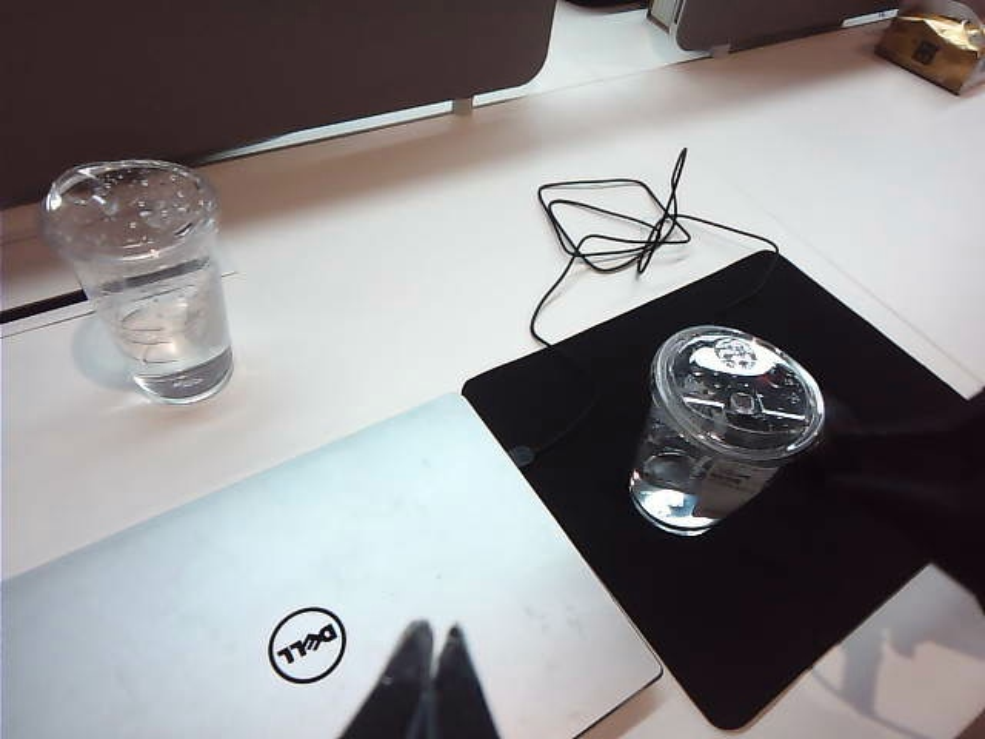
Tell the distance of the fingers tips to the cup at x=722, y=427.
Roughly 311 millimetres.
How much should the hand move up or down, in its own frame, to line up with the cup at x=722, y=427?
131 millimetres down.
